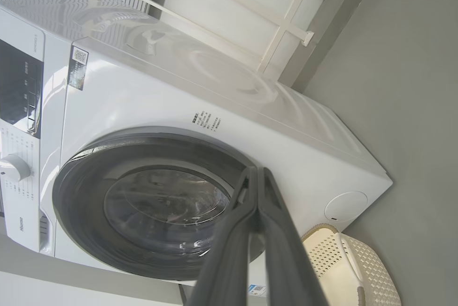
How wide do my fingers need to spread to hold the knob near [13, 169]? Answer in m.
I'd estimate 0.05 meters.
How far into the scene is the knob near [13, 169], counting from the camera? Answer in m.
Estimated at 0.43 meters.
